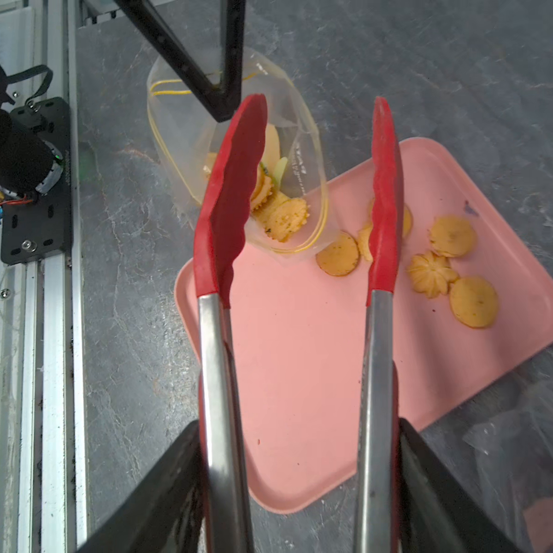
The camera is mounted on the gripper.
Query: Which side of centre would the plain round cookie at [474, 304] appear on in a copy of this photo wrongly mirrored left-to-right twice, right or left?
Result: right
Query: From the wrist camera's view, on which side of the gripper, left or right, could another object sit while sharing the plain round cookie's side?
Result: right
